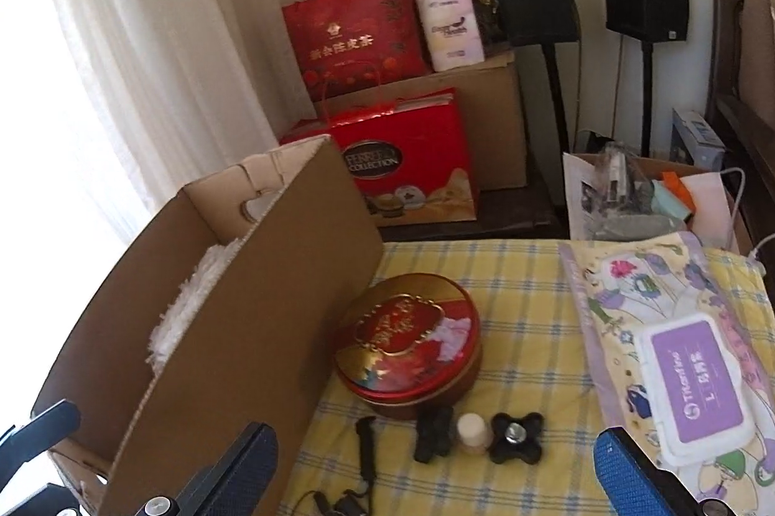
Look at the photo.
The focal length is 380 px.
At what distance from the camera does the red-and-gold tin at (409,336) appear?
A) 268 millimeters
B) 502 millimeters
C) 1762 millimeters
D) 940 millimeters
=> A) 268 millimeters
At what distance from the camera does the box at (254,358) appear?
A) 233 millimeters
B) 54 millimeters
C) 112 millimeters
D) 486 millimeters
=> A) 233 millimeters
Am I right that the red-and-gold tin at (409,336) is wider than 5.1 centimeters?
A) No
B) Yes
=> B) Yes
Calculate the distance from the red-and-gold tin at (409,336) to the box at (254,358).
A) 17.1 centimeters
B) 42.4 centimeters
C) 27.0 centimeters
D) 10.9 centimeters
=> D) 10.9 centimeters
